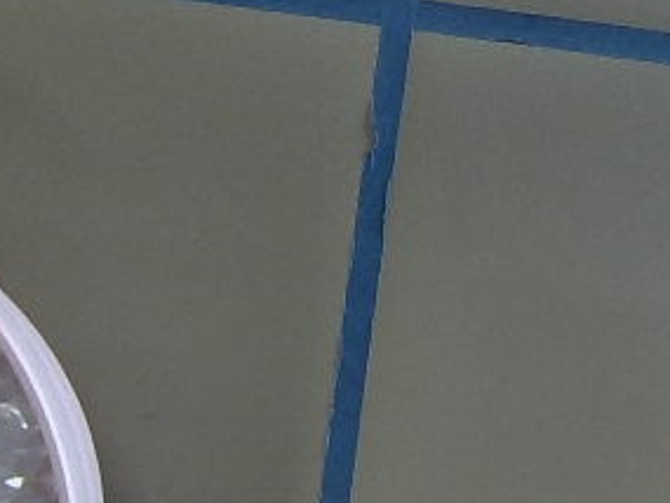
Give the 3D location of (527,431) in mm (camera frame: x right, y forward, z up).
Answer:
(62, 346, -58)

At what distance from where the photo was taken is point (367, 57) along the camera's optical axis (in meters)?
0.360

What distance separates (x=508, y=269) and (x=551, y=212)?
0.023 metres

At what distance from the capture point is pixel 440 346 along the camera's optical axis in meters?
0.351

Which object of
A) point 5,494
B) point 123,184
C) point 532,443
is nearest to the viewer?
point 5,494

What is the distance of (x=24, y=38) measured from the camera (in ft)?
1.234

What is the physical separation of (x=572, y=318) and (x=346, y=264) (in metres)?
0.075

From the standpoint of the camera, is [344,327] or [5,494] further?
[344,327]

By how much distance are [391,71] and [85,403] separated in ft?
0.481

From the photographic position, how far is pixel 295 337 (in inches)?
14.11

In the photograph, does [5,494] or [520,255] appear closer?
[5,494]

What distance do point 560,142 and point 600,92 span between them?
0.066 feet

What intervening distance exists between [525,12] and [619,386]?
12.4cm

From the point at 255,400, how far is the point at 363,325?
0.141 feet

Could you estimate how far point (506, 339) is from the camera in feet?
1.142

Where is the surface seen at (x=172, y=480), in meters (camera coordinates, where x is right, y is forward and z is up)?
(-0.053, 0.362, -0.075)

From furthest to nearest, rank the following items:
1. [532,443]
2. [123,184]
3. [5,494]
[123,184], [532,443], [5,494]

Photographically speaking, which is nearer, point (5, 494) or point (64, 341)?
point (5, 494)

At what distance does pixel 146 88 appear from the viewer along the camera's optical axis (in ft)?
1.212

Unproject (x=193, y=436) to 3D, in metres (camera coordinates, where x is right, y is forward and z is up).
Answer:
(-0.046, 0.362, -0.061)

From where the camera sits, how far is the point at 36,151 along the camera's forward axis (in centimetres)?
37.3

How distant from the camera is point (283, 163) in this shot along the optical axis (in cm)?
36.2

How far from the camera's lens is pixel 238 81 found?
0.365m
